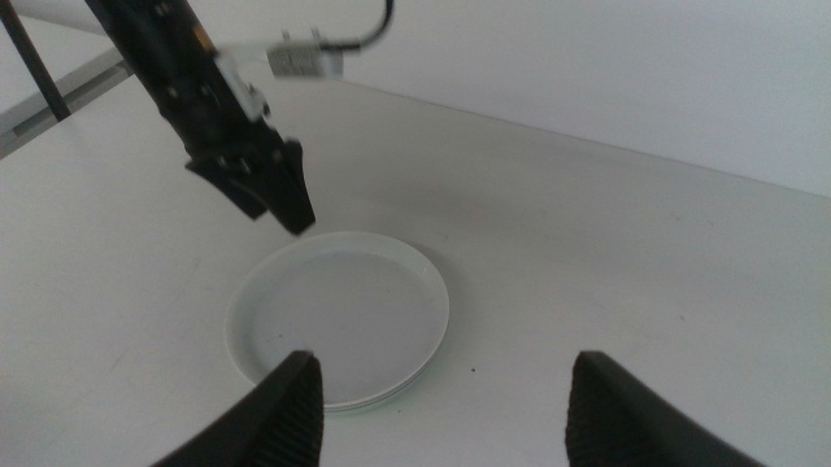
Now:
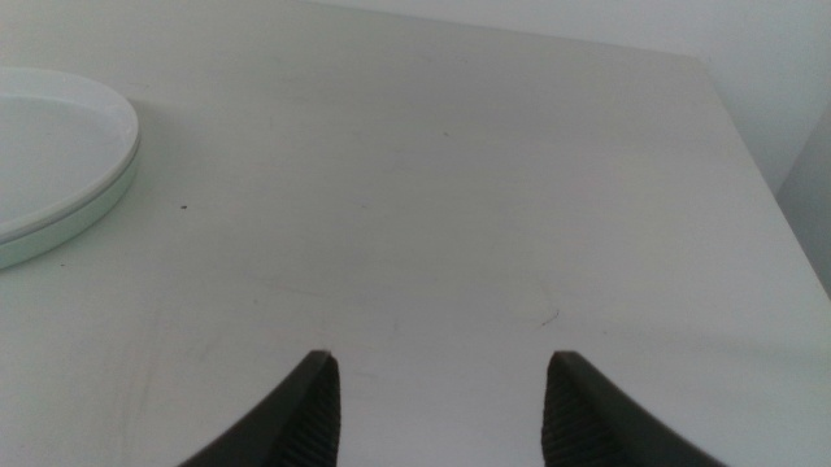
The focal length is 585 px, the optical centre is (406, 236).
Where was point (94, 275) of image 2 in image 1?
[418, 426]
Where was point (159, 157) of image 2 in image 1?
[455, 315]
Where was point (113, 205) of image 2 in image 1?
[427, 362]
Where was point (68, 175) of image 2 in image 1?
[399, 331]
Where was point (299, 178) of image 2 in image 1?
[557, 353]
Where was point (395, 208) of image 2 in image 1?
hidden
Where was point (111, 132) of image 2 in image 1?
[424, 290]
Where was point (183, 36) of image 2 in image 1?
[469, 175]
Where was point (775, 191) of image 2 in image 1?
out of view
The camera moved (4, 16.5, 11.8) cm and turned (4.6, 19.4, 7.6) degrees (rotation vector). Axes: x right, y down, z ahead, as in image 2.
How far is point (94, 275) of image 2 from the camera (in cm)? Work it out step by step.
Same point in image 1: (418, 426)
Lens distortion: small
Without the rotation = (418, 426) rotated by (-4.6, -19.4, -7.6) degrees = (242, 500)
Disparity in y = 500 - 275 = 225 px
Pixels from centre = 500 - 236 = 264 px
Depth = (focal length * move down - pixels from centre * move ahead) / disparity = (585 * 16.5 - 264 * 11.8) / 225 = (9652.5 - 3115.2) / 225 = 6537.3 / 225 = 29.1 cm
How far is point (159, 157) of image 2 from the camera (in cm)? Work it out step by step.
Same point in image 1: (455, 315)
Lens distortion: small
Without the rotation = (455, 315) rotated by (-4.6, -19.4, -7.6) degrees = (267, 373)
Disparity in y = 373 - 157 = 216 px
Pixels from centre = 373 - 236 = 137 px
Depth = (focal length * move down - pixels from centre * move ahead) / disparity = (585 * 16.5 - 137 * 11.8) / 216 = (9652.5 - 1616.6) / 216 = 8035.9 / 216 = 37.2 cm
